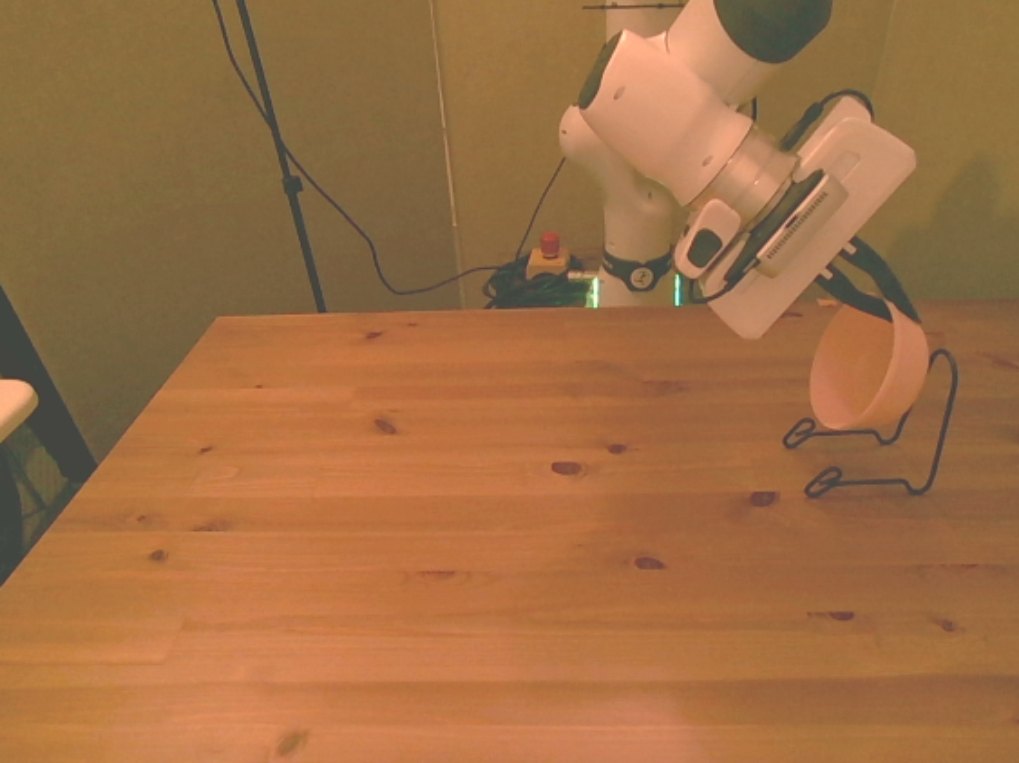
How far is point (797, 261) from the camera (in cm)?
60.1
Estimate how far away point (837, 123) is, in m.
0.564
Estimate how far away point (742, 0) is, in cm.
53.4
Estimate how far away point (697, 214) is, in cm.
59.8
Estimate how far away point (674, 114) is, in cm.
55.4
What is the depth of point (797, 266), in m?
0.603
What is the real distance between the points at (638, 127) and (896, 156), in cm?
20.5
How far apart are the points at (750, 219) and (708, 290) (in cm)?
6.9
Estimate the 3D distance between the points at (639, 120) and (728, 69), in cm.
9.1
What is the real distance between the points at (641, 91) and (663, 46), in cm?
9.0
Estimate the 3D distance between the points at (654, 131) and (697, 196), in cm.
6.7
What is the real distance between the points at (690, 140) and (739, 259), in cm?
11.0
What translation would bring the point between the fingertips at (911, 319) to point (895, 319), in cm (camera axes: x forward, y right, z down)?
-0.9, -1.9, 0.1
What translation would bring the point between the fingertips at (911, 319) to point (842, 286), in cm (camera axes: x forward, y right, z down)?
-1.2, -6.5, -2.7
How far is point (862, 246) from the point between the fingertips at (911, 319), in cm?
8.3
